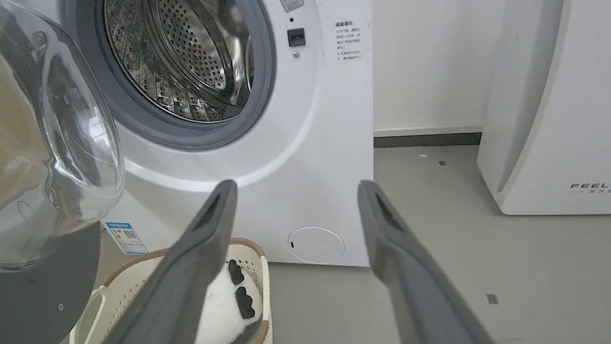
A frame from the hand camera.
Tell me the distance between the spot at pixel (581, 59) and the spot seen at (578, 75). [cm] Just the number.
2.6
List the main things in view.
Washing machine, laundry basket, white item with dark patches, another white unit, gripper fingers
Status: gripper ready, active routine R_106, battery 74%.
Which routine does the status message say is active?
R_106
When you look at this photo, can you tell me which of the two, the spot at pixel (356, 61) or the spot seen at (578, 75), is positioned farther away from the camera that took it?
spot seen at (578, 75)
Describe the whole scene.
A white front-loading washing machine stands on a grey floor with its round door open, and a laundry basket holding a white item with dark patches sits in front of it. Another white appliance or cabinet stands to the right, by a pale wall. Two grey gripper fingers reach in from the bottom of the view.
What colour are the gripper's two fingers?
The gripper's fingers are grey.
